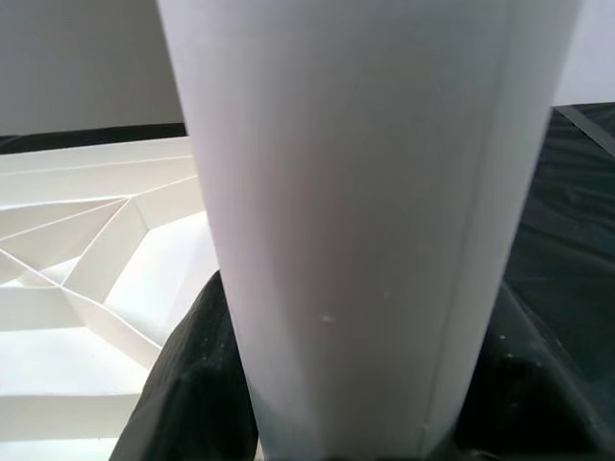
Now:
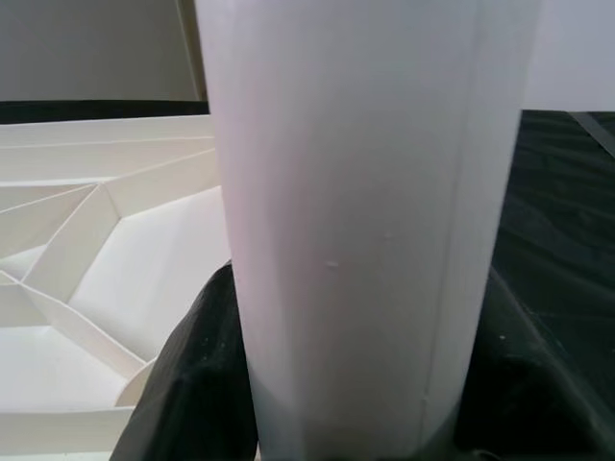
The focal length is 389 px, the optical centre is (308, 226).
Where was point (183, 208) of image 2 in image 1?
[200, 215]
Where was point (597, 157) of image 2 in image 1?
[581, 143]
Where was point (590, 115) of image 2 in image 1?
[574, 108]
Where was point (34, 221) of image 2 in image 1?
[69, 234]
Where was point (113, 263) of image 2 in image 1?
[143, 265]
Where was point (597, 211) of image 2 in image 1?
[581, 189]
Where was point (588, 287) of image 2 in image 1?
[575, 253]
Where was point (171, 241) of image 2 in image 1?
[192, 243]
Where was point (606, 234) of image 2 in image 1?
[590, 208]
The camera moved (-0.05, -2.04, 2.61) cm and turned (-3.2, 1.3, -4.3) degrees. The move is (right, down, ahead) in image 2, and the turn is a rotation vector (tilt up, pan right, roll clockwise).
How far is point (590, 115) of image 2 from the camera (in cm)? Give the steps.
Match in image 1: (574, 108)
Lens distortion: small
Corrected for the turn = (574, 108) rotated by (3.2, -1.3, 4.3) degrees = (575, 106)
Parallax in x = 575 − 590 = -15 px
Pixels from centre = 575 − 308 = 267 px
Depth = (focal length × move right − pixels from centre × move ahead) ÷ parallax = (389 × (-0.05) − 267 × 2.61) ÷ (-15) = (-19.45 − 696.87) ÷ (-15) = -716.32 ÷ (-15) = 47.8 cm
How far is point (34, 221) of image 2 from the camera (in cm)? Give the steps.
Match in image 1: (69, 234)
Lens distortion: small
Corrected for the turn = (69, 234) rotated by (3.2, -1.3, 4.3) degrees = (57, 194)
Parallax in y = 194 − 221 = -27 px
Pixels from centre = 194 − 226 = -32 px
Depth = (focal length × move down − pixels from centre × move ahead) ÷ parallax = (389 × (-2.04) − (-32) × 2.61) ÷ (-27) = (-793.56 − (-83.52)) ÷ (-27) = -710.04 ÷ (-27) = 26.3 cm
